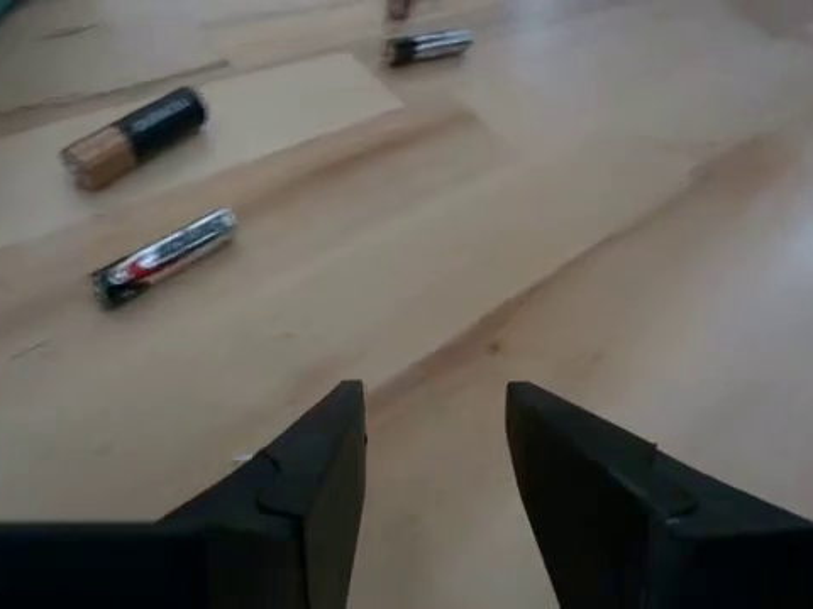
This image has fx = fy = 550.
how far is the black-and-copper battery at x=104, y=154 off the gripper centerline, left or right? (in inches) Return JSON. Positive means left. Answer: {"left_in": 3.8}
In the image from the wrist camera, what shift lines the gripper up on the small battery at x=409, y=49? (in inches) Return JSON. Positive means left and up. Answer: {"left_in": 0.0, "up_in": 3.2}
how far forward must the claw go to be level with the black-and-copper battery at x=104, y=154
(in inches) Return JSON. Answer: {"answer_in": 3.0}
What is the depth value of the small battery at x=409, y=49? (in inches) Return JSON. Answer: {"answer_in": 9.3}
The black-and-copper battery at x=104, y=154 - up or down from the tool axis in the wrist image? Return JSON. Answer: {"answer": "up"}
